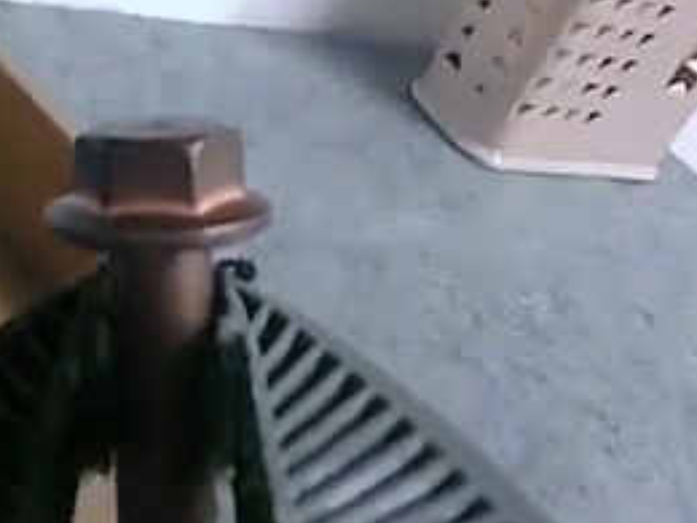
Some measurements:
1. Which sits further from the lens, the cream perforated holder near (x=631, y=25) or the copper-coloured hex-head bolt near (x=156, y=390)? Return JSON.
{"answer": "cream perforated holder"}
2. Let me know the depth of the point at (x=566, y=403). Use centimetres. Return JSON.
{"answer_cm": 47.1}
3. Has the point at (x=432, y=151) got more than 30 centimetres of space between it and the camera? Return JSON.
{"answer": true}
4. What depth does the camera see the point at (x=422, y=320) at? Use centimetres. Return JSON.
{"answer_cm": 47.1}
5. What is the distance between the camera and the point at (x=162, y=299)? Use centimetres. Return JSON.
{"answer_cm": 12.0}
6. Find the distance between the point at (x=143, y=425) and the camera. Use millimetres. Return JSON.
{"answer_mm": 124}
